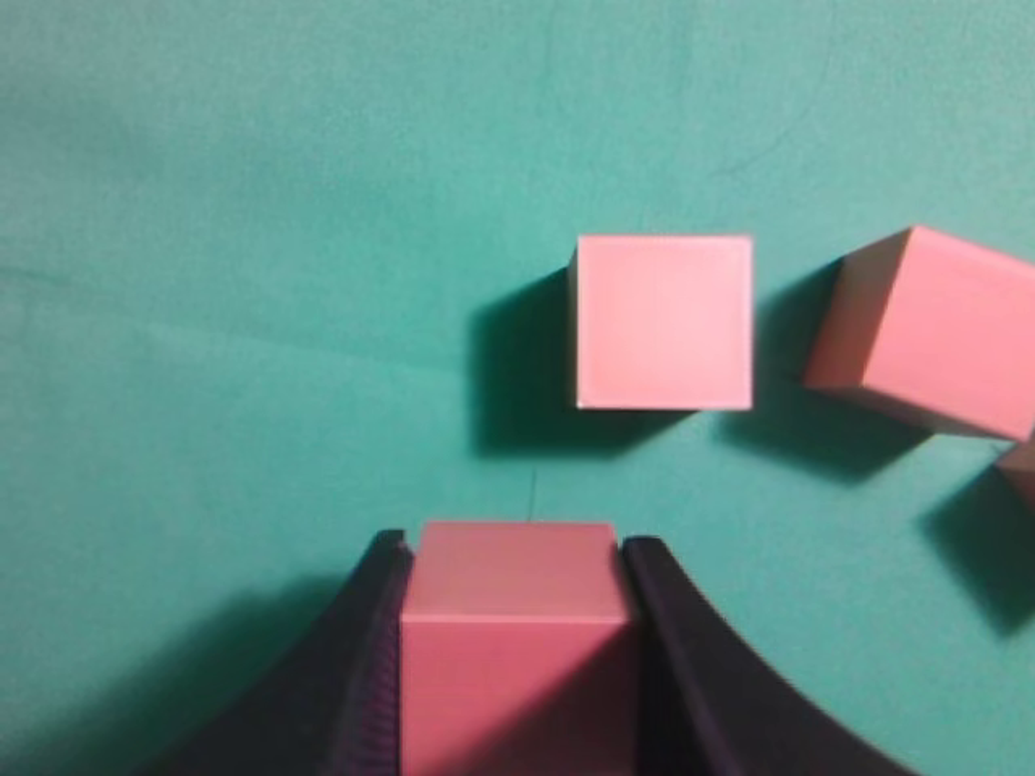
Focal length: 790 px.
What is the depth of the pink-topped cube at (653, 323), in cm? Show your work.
Actual size ~ 3.1 cm
Edges: (574, 323), (751, 323)
Apparent size = 751 - 574 = 177 px
Depth = focal length * actual size / apparent size = 790 * 3.1 / 177 = 13.8 cm
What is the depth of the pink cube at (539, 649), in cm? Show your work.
Actual size ~ 2.9 cm
Edges: (401, 649), (637, 649)
Apparent size = 637 - 401 = 236 px
Depth = focal length * actual size / apparent size = 790 * 2.9 / 236 = 9.7 cm
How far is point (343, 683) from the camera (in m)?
0.080
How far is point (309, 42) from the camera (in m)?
0.170
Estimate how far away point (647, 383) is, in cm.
13.9
